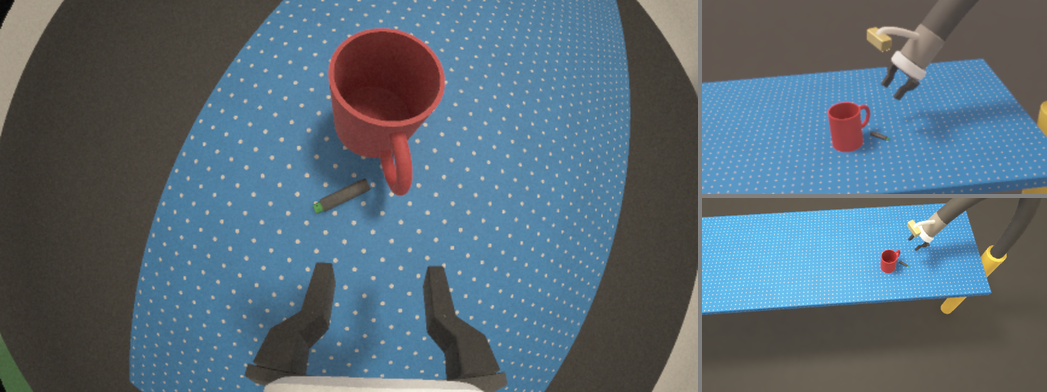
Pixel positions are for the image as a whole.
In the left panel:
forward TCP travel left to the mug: 16 cm.
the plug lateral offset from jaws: Left by 3 cm.
